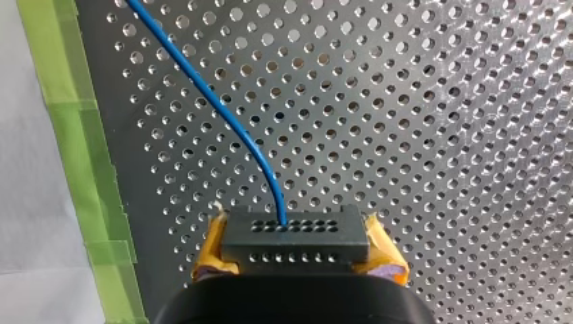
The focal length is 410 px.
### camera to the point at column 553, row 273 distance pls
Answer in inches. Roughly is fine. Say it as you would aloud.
sixteen inches

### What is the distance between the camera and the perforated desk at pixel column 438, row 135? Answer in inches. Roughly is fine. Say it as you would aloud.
thirteen inches

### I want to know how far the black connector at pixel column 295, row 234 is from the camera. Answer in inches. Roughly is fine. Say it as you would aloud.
five inches

